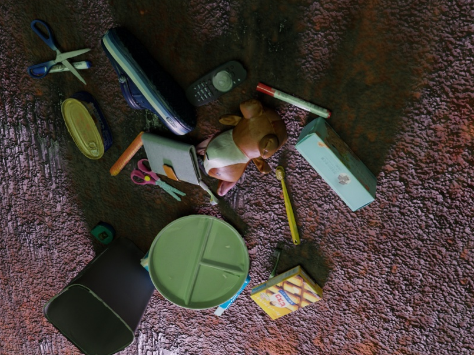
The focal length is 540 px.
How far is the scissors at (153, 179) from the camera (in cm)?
121.2
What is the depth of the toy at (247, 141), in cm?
104.0
